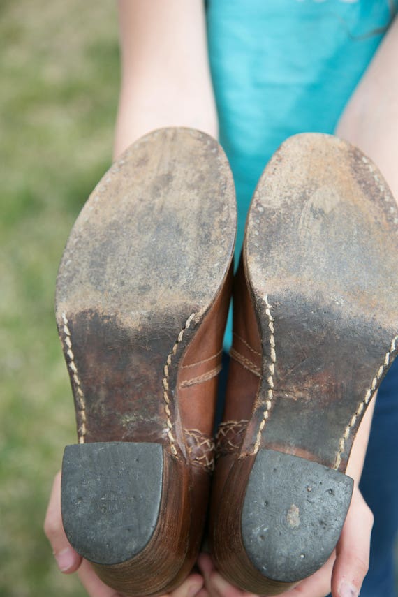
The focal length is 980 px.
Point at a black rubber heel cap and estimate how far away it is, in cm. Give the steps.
Location: (292, 515)
Edge pixels: (281, 581), (301, 458)
Size in pixels = √((301 − 281)² + (581 − 458)²) = 125 px
Real size ≈ 5.8 cm
Distance = focal length × real size ÷ size in pixels = 980 × 5.8 ÷ 125 = 45.5 cm
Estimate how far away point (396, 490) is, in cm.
65.2
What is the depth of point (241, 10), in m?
0.599
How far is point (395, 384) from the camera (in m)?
0.606
